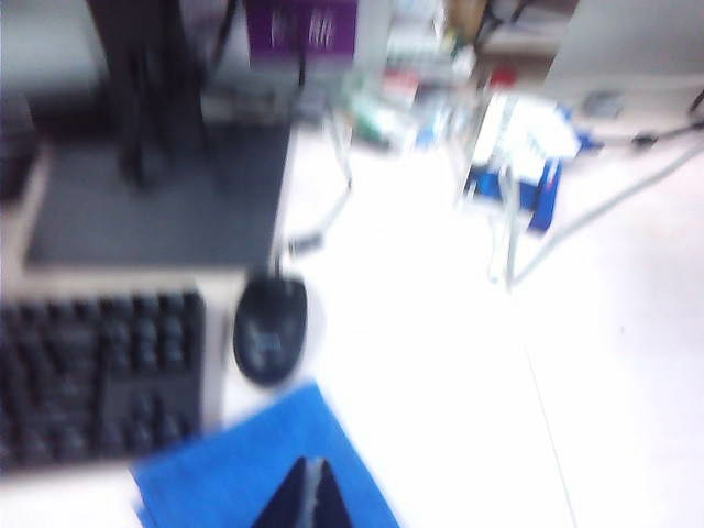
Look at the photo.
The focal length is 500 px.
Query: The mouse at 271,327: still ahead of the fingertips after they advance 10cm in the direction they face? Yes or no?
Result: Yes.
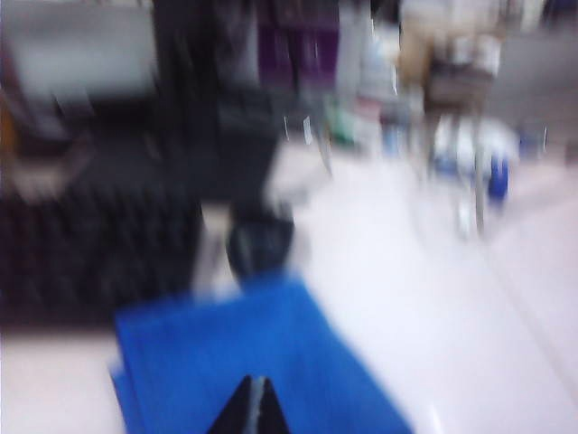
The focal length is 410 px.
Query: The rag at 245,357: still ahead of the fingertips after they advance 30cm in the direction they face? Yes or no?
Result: No.
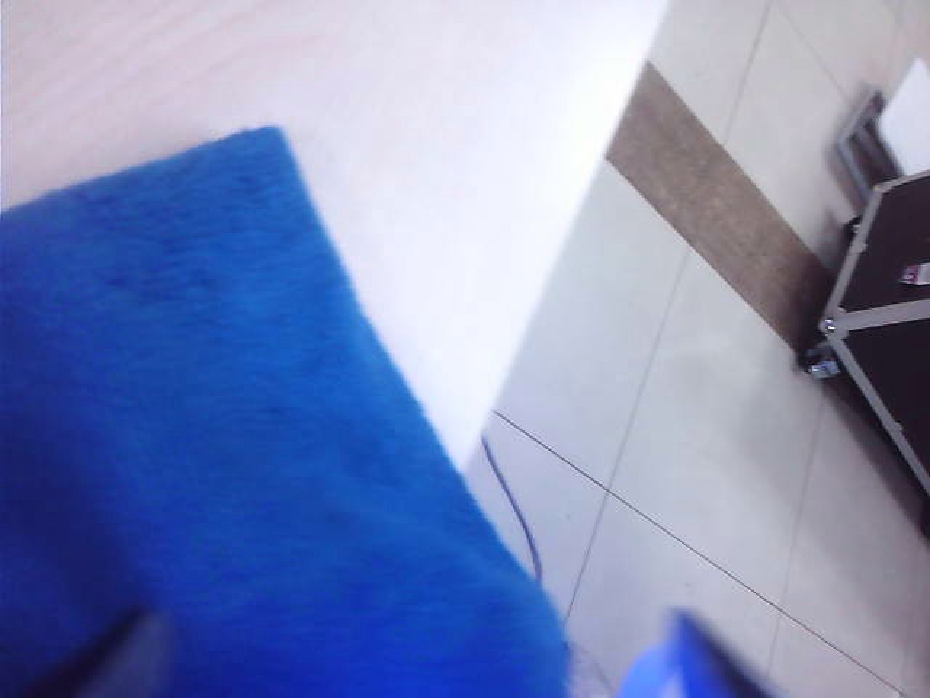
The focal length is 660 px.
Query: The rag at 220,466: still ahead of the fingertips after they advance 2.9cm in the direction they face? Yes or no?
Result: Yes.
